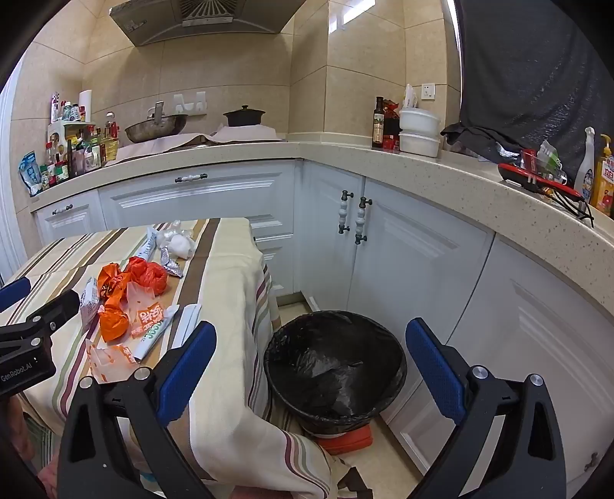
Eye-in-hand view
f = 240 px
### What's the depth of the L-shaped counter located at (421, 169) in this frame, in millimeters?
around 328 mm

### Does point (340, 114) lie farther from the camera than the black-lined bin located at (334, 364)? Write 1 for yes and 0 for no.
1

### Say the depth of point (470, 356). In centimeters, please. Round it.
around 31 cm

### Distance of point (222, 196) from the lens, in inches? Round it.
around 31 in

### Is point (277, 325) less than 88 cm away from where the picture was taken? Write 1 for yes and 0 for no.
1

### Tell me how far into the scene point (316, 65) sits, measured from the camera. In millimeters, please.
around 805 mm

